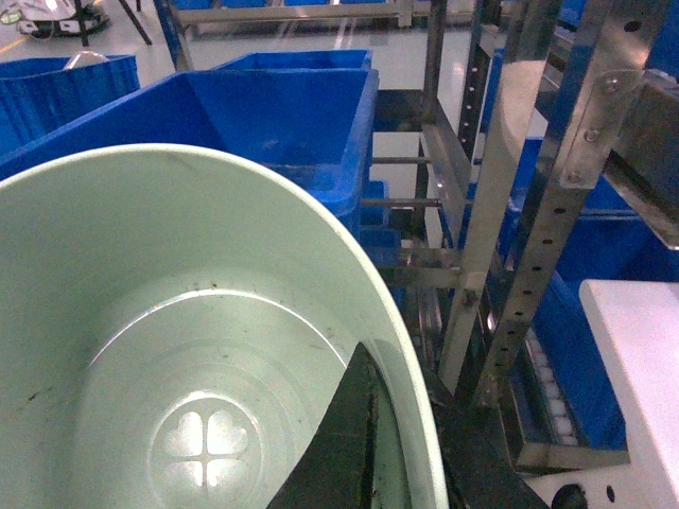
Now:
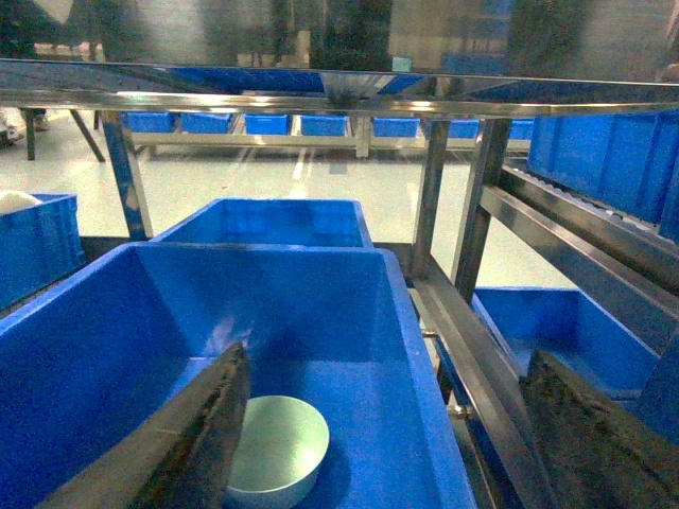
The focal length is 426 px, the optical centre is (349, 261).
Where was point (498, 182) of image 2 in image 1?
[495, 21]
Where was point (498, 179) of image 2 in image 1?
[495, 17]
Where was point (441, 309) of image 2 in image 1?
[439, 141]
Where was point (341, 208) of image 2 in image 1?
[356, 56]
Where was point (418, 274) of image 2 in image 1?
[426, 118]
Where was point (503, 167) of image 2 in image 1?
[501, 7]
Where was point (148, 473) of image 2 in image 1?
on the gripper
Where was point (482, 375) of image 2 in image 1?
[452, 179]
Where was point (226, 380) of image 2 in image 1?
on the gripper
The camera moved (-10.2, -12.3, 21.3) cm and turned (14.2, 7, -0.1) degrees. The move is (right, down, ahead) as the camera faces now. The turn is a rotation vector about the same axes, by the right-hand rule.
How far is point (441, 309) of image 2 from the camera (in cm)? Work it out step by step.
In image 1: (439, 141)
Lens distortion: small
Without the rotation = (439, 141) rotated by (-14.2, -7, 0.1) degrees = (383, 251)
Shift in x = 383 - 441 = -58 px
Pixels from centre = 383 - 349 = 34 px
Depth = (focal length * move right - pixels from centre * move ahead) / shift = (426 * (-10.2) - 34 * 21.3) / (-58) = (-4345.2 - 724.2) / (-58) = -5069.4 / (-58) = 87.4 cm
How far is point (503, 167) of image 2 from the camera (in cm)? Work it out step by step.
In image 1: (501, 7)
Lens distortion: small
Without the rotation = (501, 7) rotated by (-14.2, -7, 0.1) degrees = (432, 140)
Shift in x = 432 - 503 = -71 px
Pixels from centre = 432 - 349 = 83 px
Depth = (focal length * move right - pixels from centre * move ahead) / shift = (426 * (-10.2) - 83 * 21.3) / (-71) = (-4345.2 - 1767.9) / (-71) = -6113.1 / (-71) = 86.1 cm
